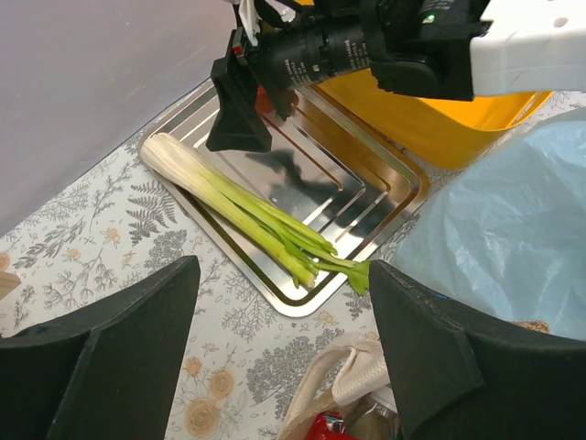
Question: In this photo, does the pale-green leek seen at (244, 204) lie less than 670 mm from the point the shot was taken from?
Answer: Yes

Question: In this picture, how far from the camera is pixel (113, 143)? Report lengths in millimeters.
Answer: Pixel (113, 143) sits about 534 mm away.

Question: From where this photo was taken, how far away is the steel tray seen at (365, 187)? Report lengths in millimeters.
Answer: That's 476 mm.

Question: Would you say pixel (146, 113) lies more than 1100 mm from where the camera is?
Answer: No

